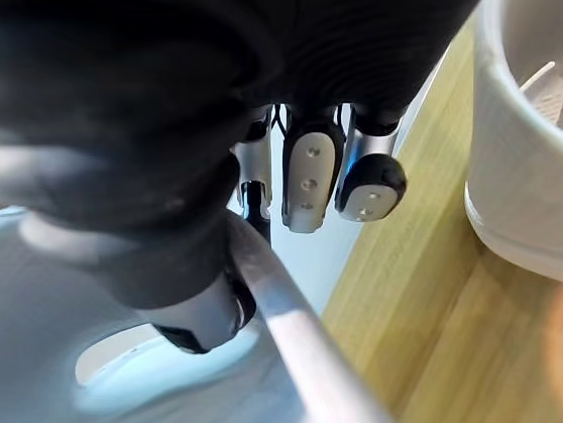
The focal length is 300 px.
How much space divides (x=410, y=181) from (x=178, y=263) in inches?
5.97

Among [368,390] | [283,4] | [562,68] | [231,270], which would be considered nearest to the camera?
[283,4]

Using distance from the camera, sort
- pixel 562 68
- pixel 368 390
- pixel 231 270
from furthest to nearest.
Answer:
pixel 562 68 → pixel 231 270 → pixel 368 390

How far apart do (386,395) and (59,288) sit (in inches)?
6.88

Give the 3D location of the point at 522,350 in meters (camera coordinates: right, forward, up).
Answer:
(0.125, 0.155, -0.072)

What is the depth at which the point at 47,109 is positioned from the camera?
1.50 inches

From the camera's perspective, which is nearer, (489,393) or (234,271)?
(234,271)

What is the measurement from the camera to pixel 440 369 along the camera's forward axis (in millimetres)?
166

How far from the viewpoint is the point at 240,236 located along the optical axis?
94 millimetres

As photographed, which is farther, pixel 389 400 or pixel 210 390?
pixel 389 400

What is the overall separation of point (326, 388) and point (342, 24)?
0.07 meters

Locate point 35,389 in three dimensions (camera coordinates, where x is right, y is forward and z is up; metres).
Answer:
(-0.082, 0.100, -0.059)

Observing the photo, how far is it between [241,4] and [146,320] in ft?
0.23

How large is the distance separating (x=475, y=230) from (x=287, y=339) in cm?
14.2

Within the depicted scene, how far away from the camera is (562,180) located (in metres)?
0.10

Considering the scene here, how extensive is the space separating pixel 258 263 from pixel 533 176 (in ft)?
0.31

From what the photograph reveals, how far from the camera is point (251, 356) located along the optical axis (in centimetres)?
9.3

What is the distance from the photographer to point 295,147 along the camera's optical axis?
0.315 ft

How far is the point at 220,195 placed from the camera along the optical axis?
64 mm

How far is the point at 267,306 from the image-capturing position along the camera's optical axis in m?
0.08

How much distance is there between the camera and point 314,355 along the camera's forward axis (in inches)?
2.64

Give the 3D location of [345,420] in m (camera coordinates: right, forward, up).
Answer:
(0.012, 0.056, -0.039)
